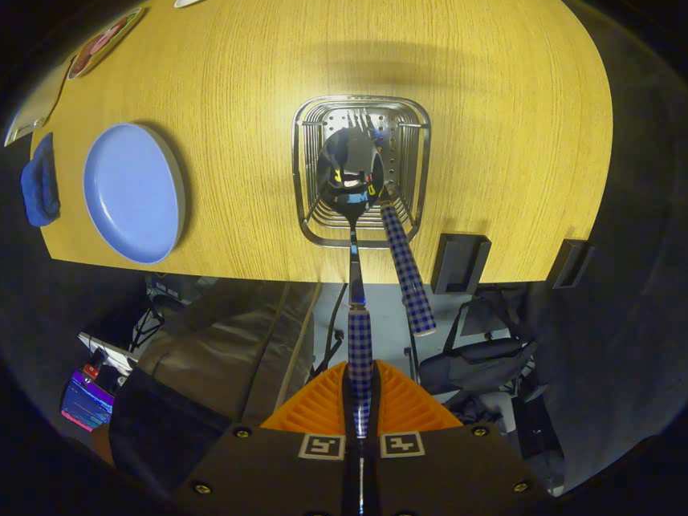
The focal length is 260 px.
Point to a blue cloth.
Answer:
(41,182)

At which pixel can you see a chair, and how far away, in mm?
(478, 362), 846 mm

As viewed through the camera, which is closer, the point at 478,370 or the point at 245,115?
the point at 245,115

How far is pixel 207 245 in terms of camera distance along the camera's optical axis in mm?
306

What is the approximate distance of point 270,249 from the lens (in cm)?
30.0

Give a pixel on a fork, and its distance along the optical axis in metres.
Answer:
(406, 266), 0.149 metres

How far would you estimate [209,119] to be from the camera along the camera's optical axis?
0.212 m

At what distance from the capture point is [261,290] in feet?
1.813

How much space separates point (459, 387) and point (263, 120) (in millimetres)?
1118

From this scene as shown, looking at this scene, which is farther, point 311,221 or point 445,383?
point 445,383

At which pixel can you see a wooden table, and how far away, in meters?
(486, 121), 0.196 meters

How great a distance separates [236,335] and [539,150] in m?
0.512

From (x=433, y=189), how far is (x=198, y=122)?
0.263 m

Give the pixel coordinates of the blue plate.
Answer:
(132, 194)

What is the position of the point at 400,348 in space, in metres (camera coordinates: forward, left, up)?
(1.293, -0.291, -0.551)

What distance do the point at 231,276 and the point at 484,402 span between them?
3.487ft

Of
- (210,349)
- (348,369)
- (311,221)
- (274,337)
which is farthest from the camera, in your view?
(274,337)

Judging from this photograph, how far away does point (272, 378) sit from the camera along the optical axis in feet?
1.120

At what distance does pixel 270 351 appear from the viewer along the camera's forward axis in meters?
0.380

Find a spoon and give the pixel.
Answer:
(355, 282)

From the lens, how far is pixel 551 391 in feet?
2.062

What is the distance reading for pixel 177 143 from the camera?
228mm

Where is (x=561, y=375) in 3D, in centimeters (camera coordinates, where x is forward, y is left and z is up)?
(61.0, -77.7, -49.1)
